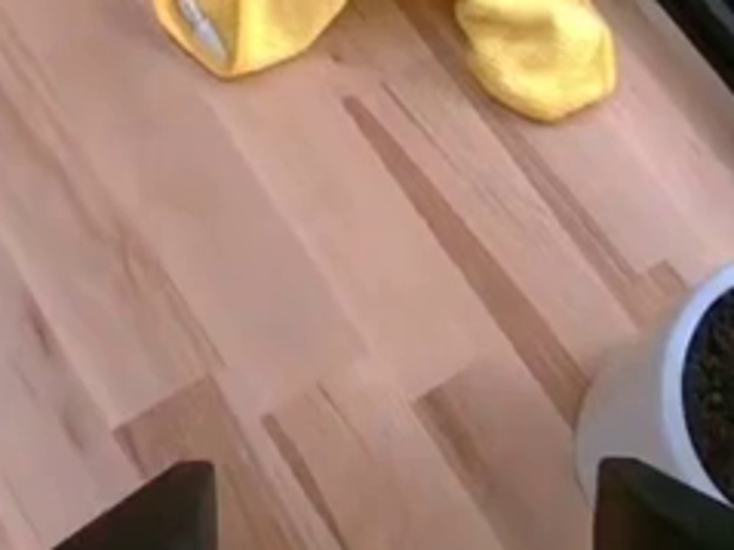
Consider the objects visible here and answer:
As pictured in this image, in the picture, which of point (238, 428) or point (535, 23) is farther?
point (535, 23)

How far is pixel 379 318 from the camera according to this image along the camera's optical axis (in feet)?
1.173

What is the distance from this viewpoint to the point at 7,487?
316mm

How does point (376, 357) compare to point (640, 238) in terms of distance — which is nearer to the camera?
point (376, 357)

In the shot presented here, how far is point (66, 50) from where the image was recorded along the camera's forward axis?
38.3 cm

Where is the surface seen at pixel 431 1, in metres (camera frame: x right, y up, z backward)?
(0.026, 0.111, -0.415)

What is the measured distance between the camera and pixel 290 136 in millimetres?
382

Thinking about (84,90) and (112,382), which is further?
(84,90)

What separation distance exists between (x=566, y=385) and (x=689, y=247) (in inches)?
3.04

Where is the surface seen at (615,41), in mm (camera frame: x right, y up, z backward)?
(102, 96, -420)

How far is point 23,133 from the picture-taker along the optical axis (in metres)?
0.367

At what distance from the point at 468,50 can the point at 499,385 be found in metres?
0.136

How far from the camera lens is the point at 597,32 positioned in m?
0.401

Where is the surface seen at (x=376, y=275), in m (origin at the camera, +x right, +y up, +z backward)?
(0.003, 0.000, -0.364)

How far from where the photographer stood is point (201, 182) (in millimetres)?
369

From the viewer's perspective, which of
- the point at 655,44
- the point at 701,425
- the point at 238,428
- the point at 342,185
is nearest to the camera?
the point at 701,425

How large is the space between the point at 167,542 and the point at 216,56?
324 millimetres

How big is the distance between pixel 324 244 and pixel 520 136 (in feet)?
0.302

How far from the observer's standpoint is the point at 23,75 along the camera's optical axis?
0.376 meters

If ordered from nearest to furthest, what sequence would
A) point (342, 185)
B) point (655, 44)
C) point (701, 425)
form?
1. point (701, 425)
2. point (342, 185)
3. point (655, 44)

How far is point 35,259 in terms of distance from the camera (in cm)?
34.8

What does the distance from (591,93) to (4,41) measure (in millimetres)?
229

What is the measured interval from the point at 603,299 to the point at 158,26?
20.2cm
